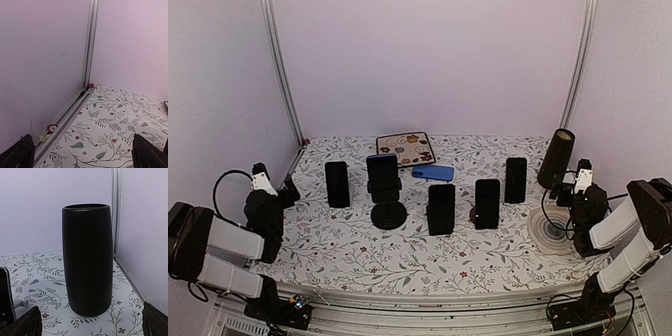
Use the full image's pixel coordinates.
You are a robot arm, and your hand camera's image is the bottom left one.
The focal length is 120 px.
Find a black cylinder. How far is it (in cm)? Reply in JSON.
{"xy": [88, 259], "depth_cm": 17.2}
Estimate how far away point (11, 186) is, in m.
0.358
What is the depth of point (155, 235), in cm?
27.0
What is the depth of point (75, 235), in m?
0.160
